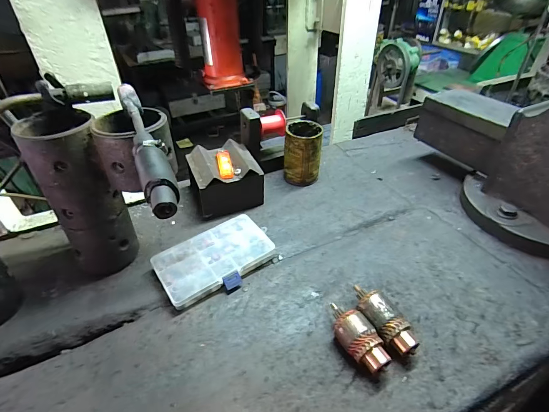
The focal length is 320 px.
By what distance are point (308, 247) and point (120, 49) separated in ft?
8.504

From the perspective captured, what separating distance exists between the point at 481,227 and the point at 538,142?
0.522 feet

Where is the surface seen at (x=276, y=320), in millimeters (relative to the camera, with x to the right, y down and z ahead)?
(2, 158, 442)

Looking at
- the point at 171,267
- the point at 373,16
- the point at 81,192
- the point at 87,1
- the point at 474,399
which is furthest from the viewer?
the point at 373,16

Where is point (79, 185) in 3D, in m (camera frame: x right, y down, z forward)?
(-0.247, -0.026, 0.408)

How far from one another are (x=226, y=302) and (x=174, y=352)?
0.092 meters

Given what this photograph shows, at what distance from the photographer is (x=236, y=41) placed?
812 millimetres

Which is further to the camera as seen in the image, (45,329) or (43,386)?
(45,329)

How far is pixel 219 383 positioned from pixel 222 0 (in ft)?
2.514

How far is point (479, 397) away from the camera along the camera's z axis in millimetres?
363

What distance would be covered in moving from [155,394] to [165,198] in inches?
10.29

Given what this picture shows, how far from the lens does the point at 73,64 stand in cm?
60.1

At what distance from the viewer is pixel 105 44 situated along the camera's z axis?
61.0 cm

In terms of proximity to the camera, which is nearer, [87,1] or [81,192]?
[81,192]

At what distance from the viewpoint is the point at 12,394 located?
0.377 meters

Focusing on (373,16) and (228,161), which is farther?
(373,16)

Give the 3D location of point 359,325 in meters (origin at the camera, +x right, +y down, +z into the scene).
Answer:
(0.103, 0.146, 0.391)

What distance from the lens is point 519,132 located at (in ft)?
1.679

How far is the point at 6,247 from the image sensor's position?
544 millimetres

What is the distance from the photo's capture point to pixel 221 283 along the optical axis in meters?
0.472

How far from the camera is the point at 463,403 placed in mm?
356

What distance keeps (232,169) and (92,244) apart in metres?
0.251

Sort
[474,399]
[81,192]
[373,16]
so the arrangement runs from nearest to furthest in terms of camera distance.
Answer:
[474,399]
[81,192]
[373,16]
